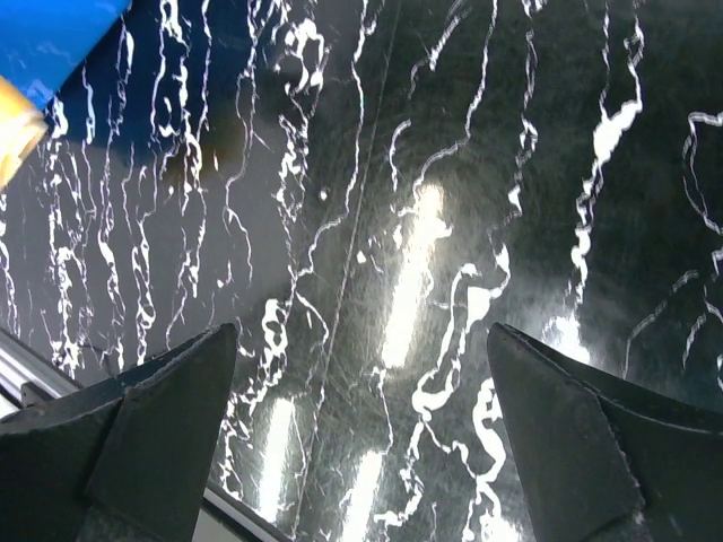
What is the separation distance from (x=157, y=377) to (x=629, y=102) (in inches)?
8.79

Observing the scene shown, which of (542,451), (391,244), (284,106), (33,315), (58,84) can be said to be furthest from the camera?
(33,315)

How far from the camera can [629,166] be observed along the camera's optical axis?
0.678 feet

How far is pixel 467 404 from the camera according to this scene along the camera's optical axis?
27.0 centimetres

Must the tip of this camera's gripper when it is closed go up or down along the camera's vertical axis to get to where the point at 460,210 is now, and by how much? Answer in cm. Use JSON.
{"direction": "up", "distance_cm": 5.6}

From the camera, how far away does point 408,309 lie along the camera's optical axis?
27.9 cm

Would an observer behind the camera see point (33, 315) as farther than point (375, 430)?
Yes

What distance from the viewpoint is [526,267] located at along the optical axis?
23.8 centimetres

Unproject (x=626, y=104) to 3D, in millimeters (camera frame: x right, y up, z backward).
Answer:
(121, 80, -203)

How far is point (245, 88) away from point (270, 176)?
0.064 metres

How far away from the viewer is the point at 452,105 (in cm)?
24.3

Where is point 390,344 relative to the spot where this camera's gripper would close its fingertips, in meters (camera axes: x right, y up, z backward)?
(0.018, -0.026, -0.140)

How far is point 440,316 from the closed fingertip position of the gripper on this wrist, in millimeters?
128

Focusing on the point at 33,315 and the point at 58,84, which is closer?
the point at 58,84

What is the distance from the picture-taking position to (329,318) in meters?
0.310

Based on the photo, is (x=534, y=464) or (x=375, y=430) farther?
(x=375, y=430)

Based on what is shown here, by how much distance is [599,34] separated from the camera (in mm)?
203

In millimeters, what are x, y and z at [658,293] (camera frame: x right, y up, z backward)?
(140, -8, -210)

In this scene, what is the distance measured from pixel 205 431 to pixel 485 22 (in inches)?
9.03

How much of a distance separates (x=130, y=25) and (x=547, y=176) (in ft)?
1.154

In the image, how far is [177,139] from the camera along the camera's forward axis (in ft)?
1.163

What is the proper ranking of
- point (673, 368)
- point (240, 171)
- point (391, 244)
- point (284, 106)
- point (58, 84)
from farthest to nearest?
point (58, 84) → point (240, 171) → point (284, 106) → point (391, 244) → point (673, 368)

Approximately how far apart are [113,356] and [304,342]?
260mm

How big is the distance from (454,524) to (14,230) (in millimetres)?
574

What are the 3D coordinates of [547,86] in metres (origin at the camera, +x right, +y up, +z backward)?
(0.090, 0.094, -0.218)

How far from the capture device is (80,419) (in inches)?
2.81

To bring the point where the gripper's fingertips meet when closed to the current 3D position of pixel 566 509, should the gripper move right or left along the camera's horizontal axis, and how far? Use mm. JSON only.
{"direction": "right", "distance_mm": 44}
